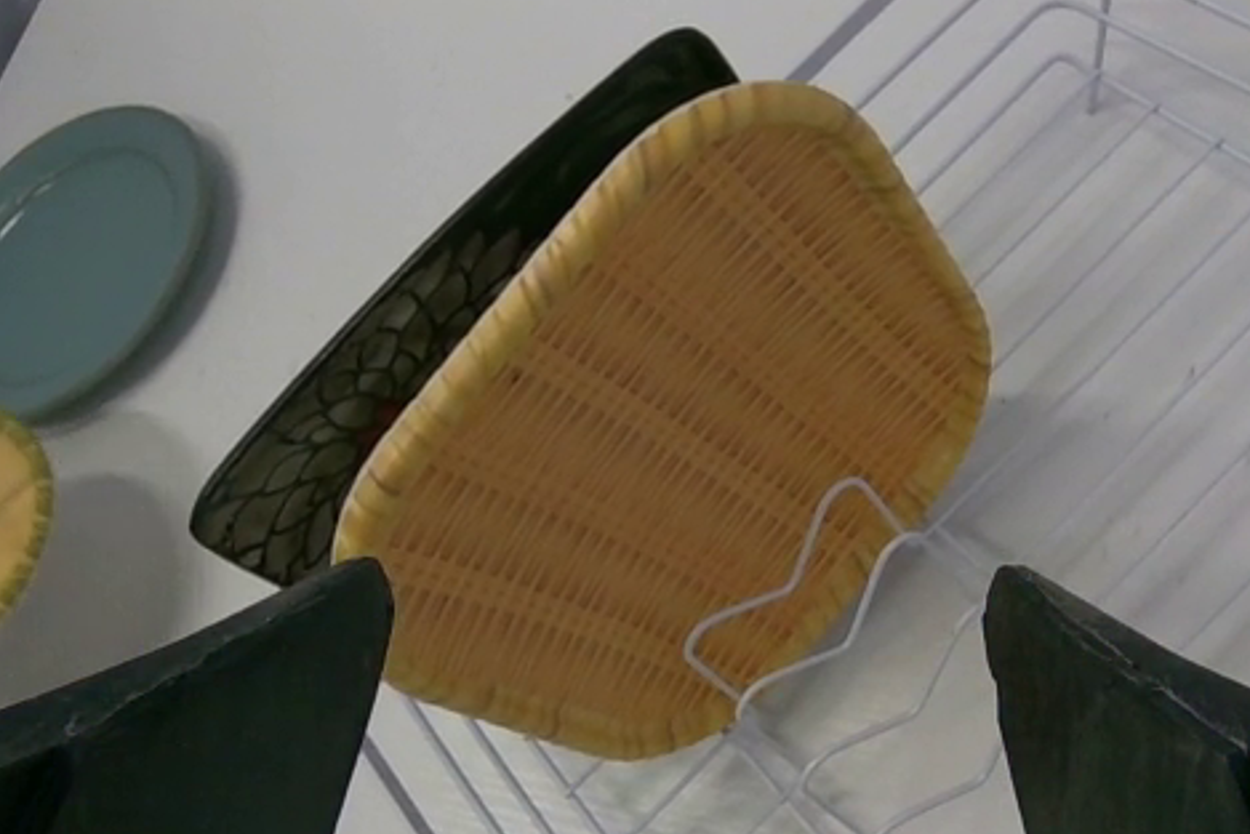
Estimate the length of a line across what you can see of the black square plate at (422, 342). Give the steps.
Actual span ≈ 17.9 cm
Opposite edges: (232, 561), (685, 29)
Span in pixels = √((685 - 232)² + (561 - 29)²) = 699 px
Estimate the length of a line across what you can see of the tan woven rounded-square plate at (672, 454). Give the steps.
Actual span ≈ 19.4 cm
Opposite edges: (458, 713), (901, 177)
Span in pixels = √((901 - 458)² + (713 - 177)²) = 695 px
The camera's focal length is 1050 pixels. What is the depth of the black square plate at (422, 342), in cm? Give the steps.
Distance = focal length × actual span / span in pixels = 1050 × 17.9 / 699 = 26.9 cm
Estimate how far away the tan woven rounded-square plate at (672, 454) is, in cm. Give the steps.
Distance = focal length × actual span / span in pixels = 1050 × 19.4 / 695 = 29.3 cm
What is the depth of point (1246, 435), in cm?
38.6
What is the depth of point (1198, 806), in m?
0.083
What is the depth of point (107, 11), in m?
0.743
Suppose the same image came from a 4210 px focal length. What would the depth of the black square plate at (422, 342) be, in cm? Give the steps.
Distance = focal length × actual span / span in pixels = 4210 × 17.9 / 699 = 107.8 cm
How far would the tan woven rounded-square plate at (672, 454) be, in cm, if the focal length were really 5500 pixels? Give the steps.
Distance = focal length × actual span / span in pixels = 5500 × 19.4 / 695 = 153.5 cm
